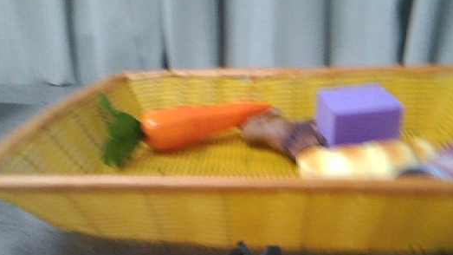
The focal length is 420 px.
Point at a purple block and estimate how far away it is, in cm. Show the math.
Location: (353, 114)
Edges: (316, 118), (402, 109)
Size in pixels = √((402 − 316)² + (118 − 109)²) = 86 px
Real size ≈ 7.5 cm
Distance = focal length × real size / size in pixels = 420 × 7.5 / 86 = 36.6 cm
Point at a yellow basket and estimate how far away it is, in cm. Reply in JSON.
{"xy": [223, 192], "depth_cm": 21.9}
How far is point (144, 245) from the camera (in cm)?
28.6
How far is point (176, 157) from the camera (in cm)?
40.8
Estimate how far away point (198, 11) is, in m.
0.610
